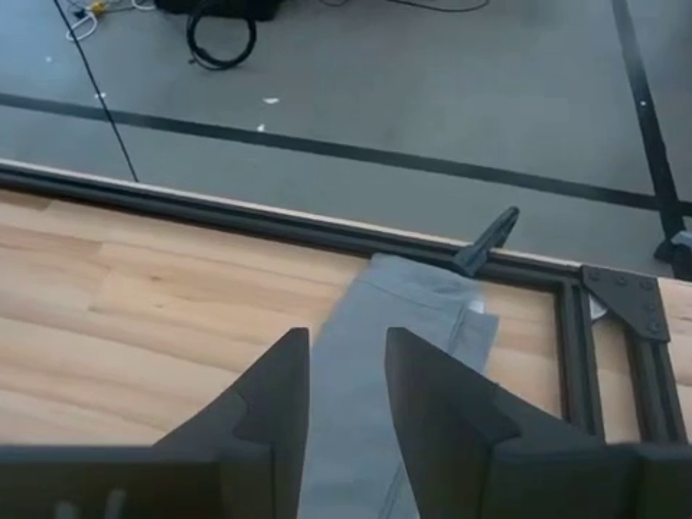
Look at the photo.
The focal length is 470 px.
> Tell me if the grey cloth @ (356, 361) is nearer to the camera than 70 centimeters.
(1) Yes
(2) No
1
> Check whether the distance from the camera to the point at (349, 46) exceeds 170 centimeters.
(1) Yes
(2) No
1
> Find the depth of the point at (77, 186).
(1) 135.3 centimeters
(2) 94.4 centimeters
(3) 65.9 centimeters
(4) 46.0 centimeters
4
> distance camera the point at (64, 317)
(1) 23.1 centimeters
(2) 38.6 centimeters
2
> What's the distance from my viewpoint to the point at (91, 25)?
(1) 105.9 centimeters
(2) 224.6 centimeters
2
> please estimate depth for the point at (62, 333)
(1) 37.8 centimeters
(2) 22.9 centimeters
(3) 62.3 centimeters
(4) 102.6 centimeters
1
